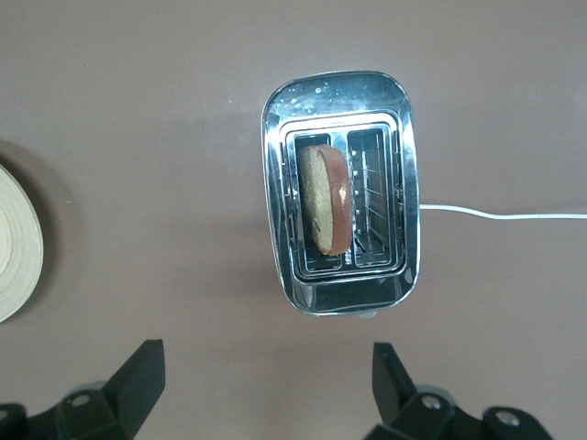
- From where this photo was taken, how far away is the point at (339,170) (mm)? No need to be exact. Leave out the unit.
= 304
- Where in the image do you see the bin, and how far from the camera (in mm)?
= Not in frame.
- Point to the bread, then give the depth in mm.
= (329,199), 312 millimetres
